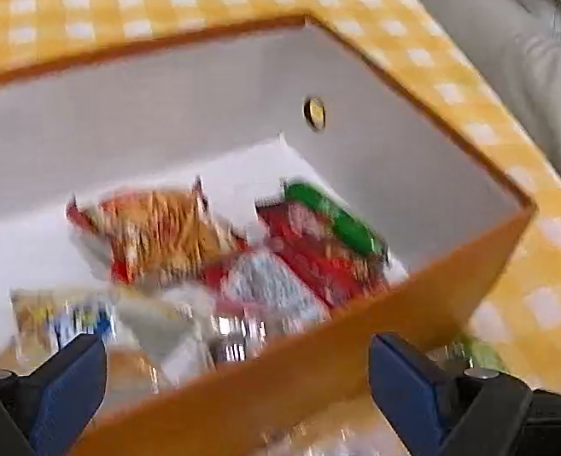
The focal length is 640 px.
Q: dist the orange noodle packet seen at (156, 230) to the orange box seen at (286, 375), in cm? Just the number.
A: 13.6
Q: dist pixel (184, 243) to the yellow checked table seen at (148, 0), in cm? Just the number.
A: 36.0
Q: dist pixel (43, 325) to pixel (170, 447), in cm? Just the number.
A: 8.9
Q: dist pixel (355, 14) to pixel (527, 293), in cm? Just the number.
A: 38.7
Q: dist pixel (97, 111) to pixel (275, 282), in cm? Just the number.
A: 15.0
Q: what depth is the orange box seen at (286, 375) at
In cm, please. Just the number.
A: 25.9
